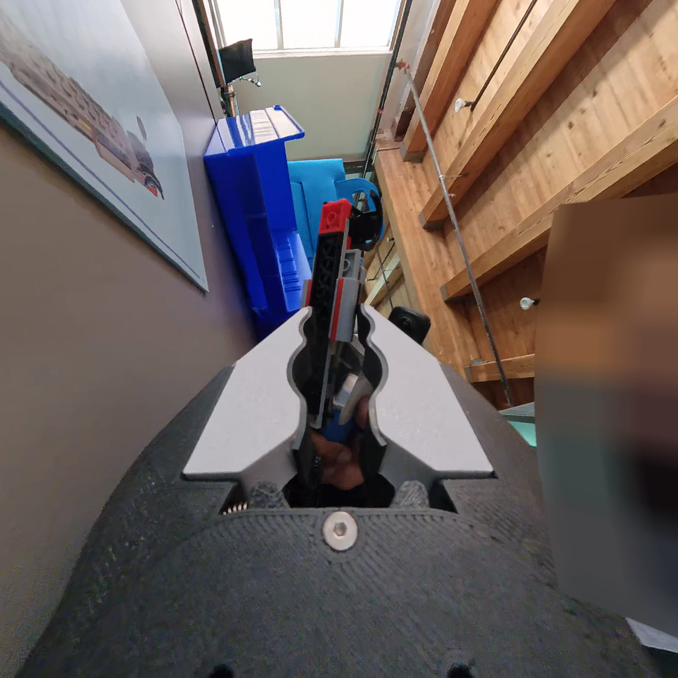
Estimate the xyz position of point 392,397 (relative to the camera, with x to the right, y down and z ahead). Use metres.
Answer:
(0.015, 0.017, 0.082)

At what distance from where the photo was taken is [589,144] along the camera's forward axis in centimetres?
226.9

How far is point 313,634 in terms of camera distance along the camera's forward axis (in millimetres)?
40

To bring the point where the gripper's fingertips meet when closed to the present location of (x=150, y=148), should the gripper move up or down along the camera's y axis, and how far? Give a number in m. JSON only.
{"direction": "up", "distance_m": 0.079}

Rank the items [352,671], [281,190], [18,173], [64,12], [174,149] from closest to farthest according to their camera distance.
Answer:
[352,671], [18,173], [64,12], [174,149], [281,190]

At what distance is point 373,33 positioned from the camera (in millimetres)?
3472

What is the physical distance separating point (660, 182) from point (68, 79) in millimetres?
3060

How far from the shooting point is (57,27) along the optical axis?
0.281 feet

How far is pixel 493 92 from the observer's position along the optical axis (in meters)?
3.085

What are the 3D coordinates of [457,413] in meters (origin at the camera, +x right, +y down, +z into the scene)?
(0.032, 0.020, 0.077)

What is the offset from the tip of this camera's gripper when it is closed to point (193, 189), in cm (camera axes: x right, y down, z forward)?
(-11.1, -9.8, 6.5)

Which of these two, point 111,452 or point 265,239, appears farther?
point 265,239

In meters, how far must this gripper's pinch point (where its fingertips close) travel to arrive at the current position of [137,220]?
0.094

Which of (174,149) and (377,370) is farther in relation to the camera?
(174,149)

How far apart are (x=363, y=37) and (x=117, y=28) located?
4.926 metres

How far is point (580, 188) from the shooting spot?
211.7 centimetres

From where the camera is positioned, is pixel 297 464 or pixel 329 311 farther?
pixel 329 311

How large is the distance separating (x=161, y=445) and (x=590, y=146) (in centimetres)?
339.3

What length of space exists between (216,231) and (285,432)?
10.38 inches

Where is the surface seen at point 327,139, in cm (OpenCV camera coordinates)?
(-19.3, -325.8, 465.0)

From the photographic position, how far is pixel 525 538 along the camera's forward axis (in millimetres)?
53

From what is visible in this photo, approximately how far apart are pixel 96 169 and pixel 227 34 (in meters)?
4.797

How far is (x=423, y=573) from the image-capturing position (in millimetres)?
45

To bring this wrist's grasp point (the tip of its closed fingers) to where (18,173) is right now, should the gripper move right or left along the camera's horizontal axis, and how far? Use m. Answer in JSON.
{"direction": "left", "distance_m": 0.072}

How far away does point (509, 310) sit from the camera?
3.444 metres

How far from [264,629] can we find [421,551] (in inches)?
1.03

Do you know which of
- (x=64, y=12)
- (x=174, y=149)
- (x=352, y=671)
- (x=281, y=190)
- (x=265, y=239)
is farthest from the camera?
(x=281, y=190)
